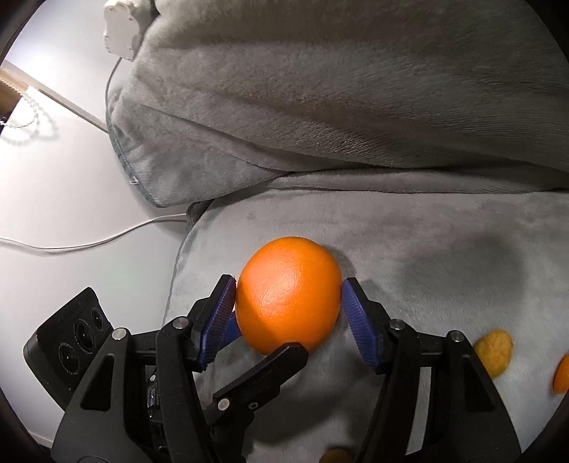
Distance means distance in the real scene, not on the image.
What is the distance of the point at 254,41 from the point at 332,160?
107 mm

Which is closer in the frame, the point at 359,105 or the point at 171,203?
the point at 359,105

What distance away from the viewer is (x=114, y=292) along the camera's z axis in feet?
0.774

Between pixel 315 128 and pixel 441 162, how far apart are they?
3.47 inches

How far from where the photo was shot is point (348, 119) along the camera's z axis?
0.340ft

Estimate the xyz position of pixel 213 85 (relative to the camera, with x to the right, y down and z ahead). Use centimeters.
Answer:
(-4.2, -8.0, 10.3)

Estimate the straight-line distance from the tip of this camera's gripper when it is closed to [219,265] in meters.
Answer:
0.137

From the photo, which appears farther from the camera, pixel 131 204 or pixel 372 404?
pixel 131 204

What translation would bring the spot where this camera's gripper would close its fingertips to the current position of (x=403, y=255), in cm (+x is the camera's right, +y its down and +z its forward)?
(7.7, -1.6, 0.1)

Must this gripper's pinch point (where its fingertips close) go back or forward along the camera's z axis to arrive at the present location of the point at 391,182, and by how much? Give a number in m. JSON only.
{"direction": "forward", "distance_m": 0.019}

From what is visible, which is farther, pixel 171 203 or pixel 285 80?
pixel 171 203

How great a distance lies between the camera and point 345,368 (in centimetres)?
12.2

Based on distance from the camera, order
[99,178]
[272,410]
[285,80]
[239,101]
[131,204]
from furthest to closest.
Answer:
[131,204] > [99,178] > [272,410] > [239,101] > [285,80]

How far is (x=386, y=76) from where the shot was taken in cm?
6.8

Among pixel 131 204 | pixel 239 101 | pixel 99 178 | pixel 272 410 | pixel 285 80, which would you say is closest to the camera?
pixel 285 80

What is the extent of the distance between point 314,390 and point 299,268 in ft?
0.335

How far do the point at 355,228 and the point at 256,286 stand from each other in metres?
0.089

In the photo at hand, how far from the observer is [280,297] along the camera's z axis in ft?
0.336

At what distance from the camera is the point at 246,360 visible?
170 millimetres

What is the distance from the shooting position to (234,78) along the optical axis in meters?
0.095

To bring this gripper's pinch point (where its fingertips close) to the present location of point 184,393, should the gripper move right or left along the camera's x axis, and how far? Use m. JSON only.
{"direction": "left", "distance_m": 0.029}

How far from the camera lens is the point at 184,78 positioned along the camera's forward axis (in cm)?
10.3

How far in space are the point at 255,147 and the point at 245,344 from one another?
0.172 m

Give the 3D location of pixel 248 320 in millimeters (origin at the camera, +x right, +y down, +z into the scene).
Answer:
(-20, 51, 109)

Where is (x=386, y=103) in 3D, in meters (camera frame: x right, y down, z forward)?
(0.046, -0.055, 0.082)

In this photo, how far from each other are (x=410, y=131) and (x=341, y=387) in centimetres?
16.5

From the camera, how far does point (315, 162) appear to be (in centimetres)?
16.9
